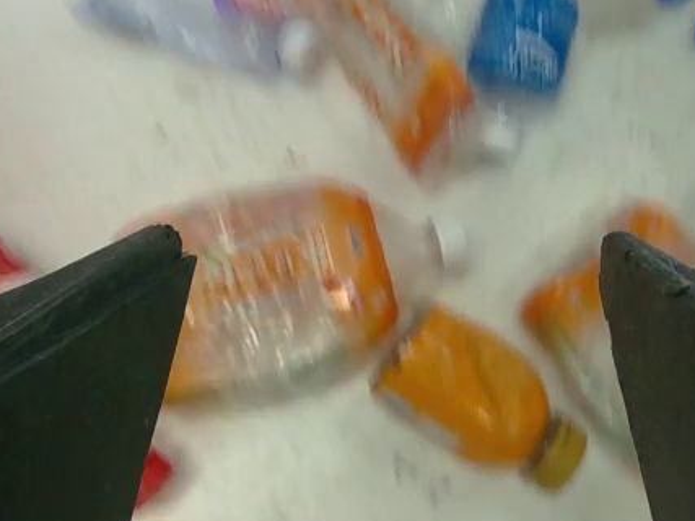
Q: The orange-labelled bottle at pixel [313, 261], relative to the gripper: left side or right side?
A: left
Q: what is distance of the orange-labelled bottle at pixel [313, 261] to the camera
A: about 0.379 m
